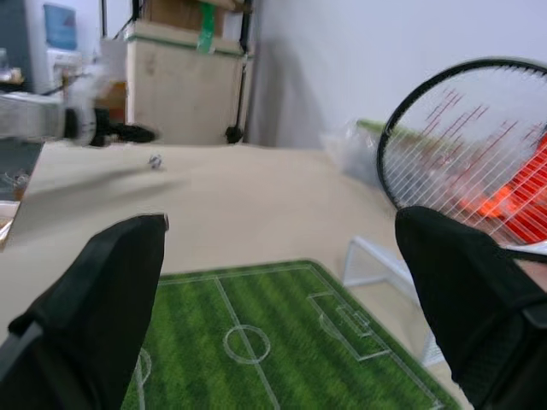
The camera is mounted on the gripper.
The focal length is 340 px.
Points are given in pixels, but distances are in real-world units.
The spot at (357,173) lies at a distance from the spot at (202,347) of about 0.560 metres.
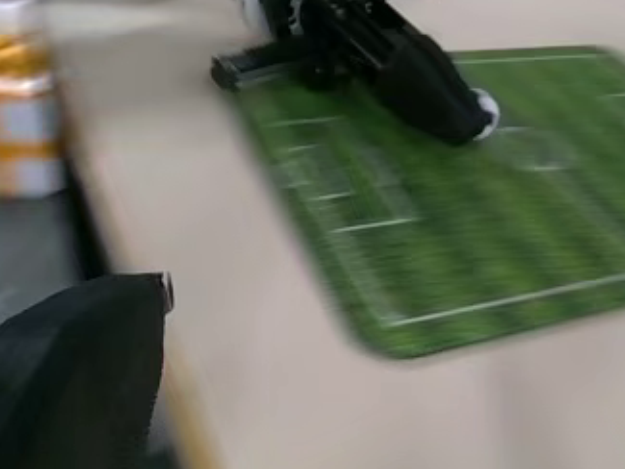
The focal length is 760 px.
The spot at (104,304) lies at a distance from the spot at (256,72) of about 0.279 metres.
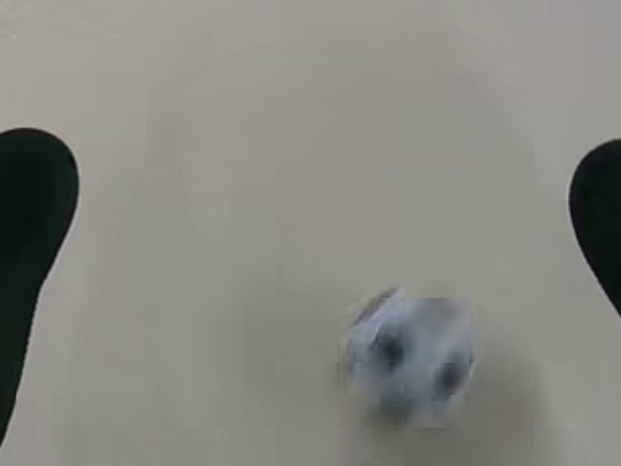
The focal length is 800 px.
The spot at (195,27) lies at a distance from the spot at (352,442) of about 0.131 metres.
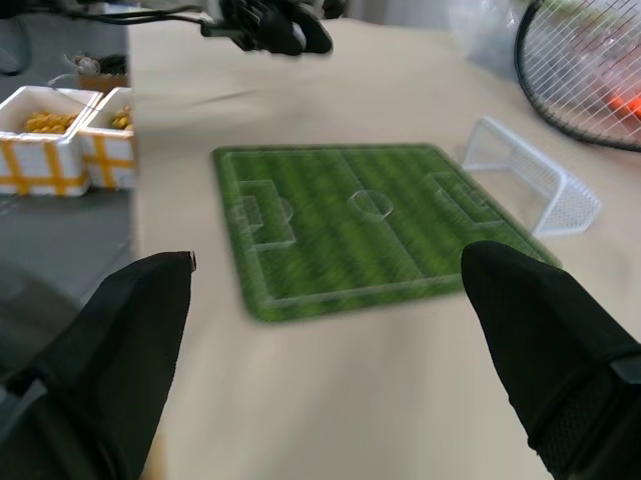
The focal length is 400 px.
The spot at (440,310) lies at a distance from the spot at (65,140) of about 1.366 metres.
